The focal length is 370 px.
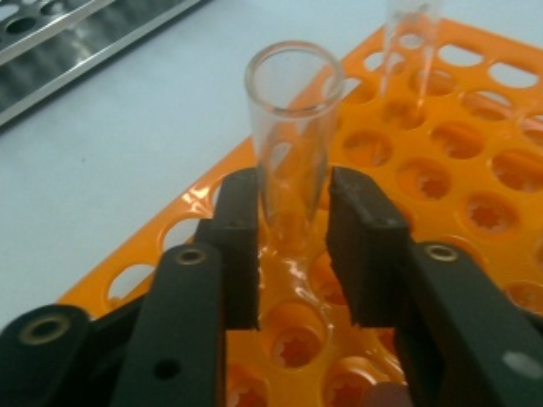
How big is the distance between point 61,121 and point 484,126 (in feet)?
0.766

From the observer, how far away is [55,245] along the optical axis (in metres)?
0.183

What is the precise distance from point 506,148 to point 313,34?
16.9 cm

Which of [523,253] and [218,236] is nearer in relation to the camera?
[218,236]

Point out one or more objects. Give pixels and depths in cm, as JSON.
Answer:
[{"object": "orange rack", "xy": [503, 160], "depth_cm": 12.7}]

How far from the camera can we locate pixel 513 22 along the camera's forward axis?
0.240 metres

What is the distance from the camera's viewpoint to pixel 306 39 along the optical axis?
253 millimetres

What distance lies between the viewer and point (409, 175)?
12.7cm

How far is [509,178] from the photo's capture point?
12.5 cm

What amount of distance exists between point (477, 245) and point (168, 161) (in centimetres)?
15.6

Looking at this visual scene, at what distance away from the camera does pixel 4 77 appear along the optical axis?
21.7 centimetres

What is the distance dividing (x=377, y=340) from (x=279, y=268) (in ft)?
0.106

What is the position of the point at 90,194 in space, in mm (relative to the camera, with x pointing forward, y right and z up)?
(198, -98, 5)

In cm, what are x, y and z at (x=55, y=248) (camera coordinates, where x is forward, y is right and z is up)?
(18.1, -10.8, -2.2)

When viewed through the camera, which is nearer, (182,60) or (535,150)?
(535,150)

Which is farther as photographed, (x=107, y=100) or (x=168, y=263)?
(x=107, y=100)

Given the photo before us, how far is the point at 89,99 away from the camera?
24.1 centimetres

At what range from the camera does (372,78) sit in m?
0.153
